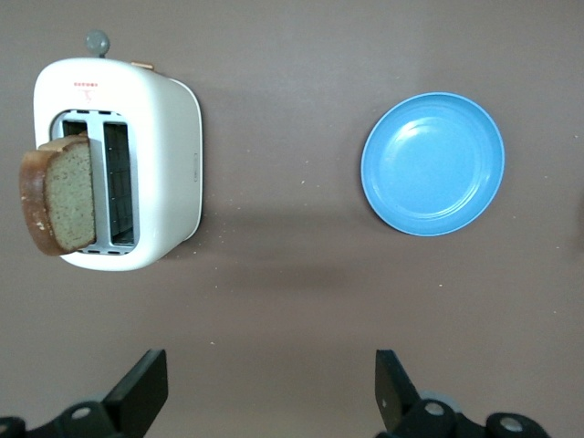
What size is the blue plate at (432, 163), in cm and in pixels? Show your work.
Physical size ≈ 19.8 cm
Opposite edges: (361, 164), (504, 164)
Apparent size = 504 - 361 = 143 px
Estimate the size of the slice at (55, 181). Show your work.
Physical size ≈ 10.4 cm
Opposite edges: (53, 141), (61, 254)
Apparent size = √((61 - 53)² + (254 - 141)²) = 113 px
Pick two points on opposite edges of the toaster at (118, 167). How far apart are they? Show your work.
Physical size ≈ 21.6 cm
Opposite edges: (118, 60), (118, 270)
Apparent size = 270 - 60 = 210 px
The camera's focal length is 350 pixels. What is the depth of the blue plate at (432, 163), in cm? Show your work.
Distance from the camera = focal length · physical size / apparent size = 350 · 19.8 / 143 = 48.5 cm
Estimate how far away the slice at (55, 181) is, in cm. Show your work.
Distance from the camera = focal length · physical size / apparent size = 350 · 10.4 / 113 = 32.2 cm
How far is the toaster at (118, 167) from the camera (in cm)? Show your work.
Distance from the camera = focal length · physical size / apparent size = 350 · 21.6 / 210 = 36.0 cm
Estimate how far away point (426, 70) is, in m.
0.49
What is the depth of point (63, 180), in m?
0.32
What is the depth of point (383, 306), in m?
0.56
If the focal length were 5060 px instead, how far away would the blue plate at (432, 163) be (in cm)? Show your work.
Distance from the camera = focal length · physical size / apparent size = 5060 · 19.8 / 143 = 700.6 cm
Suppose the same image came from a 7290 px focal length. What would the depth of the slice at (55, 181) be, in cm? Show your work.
Distance from the camera = focal length · physical size / apparent size = 7290 · 10.4 / 113 = 670.9 cm
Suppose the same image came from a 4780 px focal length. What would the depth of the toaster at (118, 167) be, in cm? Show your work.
Distance from the camera = focal length · physical size / apparent size = 4780 · 21.6 / 210 = 491.7 cm
